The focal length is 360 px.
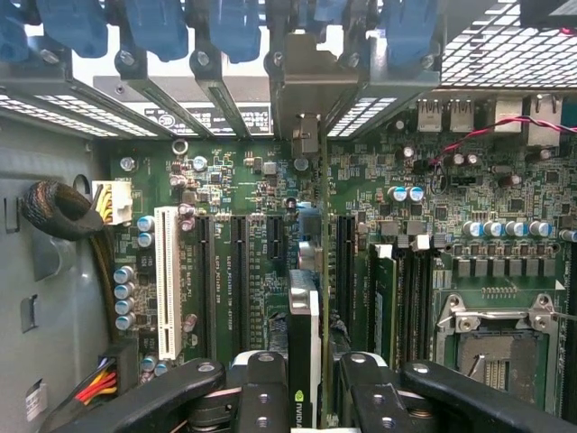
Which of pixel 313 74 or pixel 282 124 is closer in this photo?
pixel 313 74

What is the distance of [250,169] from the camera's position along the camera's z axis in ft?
0.676

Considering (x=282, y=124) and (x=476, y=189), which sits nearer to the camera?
(x=282, y=124)

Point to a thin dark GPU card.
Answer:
(305, 347)

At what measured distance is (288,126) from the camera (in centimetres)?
16.9

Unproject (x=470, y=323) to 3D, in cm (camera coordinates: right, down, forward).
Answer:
(10.8, 6.1, 20.9)

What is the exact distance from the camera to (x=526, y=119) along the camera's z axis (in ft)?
0.487

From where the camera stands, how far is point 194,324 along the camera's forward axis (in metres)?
0.209

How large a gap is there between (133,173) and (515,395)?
0.878ft

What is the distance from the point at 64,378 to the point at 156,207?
9.7cm

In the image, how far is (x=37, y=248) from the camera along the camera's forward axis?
15.4cm

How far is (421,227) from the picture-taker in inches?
8.21

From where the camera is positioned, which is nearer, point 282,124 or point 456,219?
point 282,124

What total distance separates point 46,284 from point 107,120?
8.0 centimetres

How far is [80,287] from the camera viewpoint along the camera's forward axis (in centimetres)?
18.6

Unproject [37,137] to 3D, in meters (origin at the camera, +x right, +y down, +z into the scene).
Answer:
(-0.109, -0.036, 0.153)

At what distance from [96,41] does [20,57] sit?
0.023 m

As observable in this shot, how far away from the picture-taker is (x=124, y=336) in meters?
0.207
